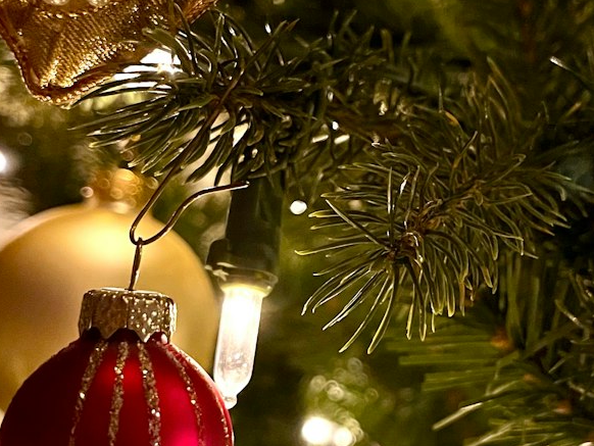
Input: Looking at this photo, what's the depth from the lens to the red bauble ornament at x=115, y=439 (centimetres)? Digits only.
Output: 21.9
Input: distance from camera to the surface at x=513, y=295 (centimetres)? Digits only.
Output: 24.4
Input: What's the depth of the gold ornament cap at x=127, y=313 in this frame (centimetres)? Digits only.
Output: 22.7
